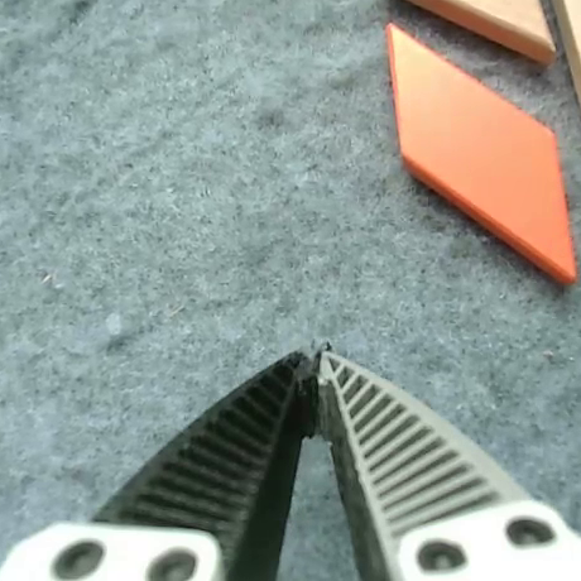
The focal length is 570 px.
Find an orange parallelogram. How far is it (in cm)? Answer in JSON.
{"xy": [484, 150], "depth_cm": 13.0}
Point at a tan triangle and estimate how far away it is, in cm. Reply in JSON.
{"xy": [476, 6], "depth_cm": 13.4}
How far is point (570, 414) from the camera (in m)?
0.13
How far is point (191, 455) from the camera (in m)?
0.10
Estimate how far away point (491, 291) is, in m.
0.14
